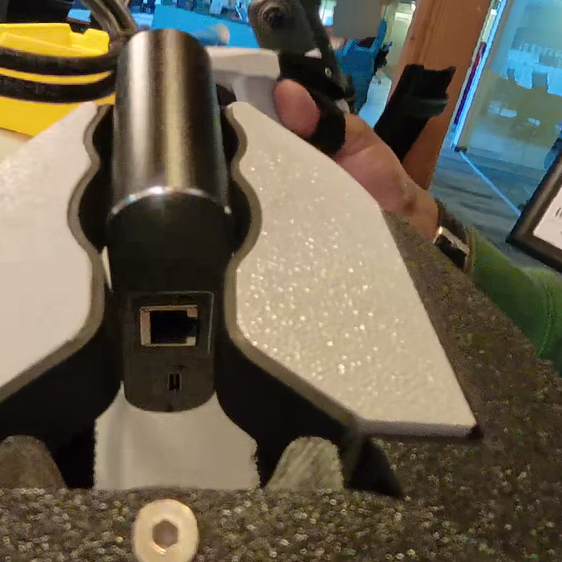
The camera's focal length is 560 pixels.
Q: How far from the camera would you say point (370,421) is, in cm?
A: 7.1 centimetres
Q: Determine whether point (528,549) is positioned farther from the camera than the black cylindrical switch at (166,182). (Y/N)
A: N
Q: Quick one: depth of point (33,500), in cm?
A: 5.5 centimetres
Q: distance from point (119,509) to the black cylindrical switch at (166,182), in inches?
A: 2.0 inches
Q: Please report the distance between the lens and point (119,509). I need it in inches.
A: 2.2 inches
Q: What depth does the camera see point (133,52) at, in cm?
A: 11.3 centimetres
